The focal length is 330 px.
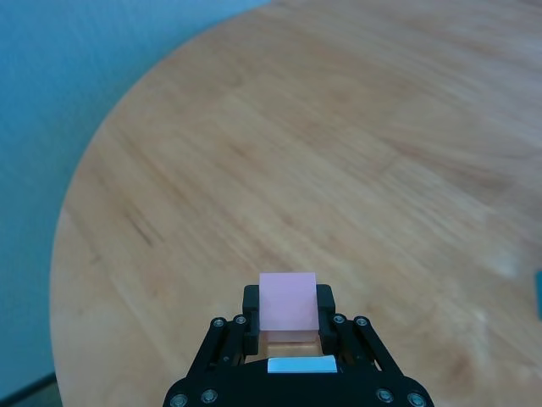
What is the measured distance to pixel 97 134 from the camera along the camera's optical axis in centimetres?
30.7

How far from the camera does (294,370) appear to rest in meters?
0.10

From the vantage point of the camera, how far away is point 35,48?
0.34 meters

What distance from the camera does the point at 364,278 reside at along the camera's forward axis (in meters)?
0.21

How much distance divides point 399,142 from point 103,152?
0.835 feet

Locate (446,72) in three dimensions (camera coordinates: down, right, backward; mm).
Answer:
(-128, 171, -313)

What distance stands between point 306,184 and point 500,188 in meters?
0.14

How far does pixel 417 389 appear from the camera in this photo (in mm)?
95

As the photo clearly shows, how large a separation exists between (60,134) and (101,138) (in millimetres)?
157

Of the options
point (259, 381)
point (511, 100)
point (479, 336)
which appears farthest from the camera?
point (511, 100)

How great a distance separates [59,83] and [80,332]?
29.7cm

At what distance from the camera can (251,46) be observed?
1.199 feet

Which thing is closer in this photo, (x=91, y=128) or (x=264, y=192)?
(x=264, y=192)

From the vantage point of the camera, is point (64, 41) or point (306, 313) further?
point (64, 41)

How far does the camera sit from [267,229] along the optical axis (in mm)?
237

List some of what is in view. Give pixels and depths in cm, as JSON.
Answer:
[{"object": "pink block", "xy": [289, 302], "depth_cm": 16.9}]

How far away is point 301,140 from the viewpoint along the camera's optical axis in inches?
11.09

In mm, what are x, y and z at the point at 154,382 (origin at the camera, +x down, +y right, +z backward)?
(100, -64, -188)
